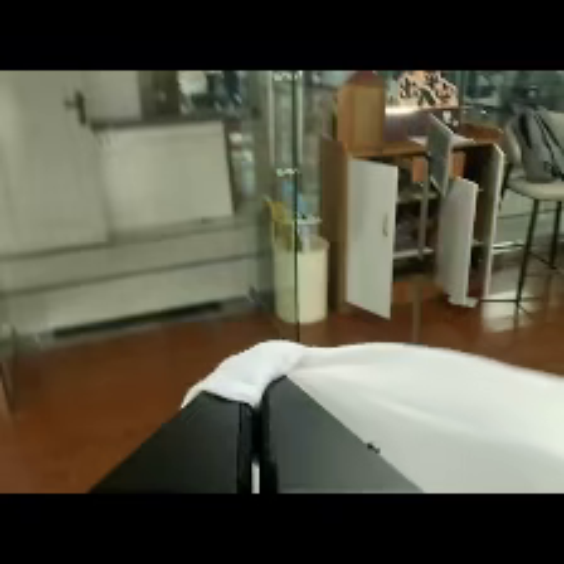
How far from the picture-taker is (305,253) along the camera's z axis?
2309mm
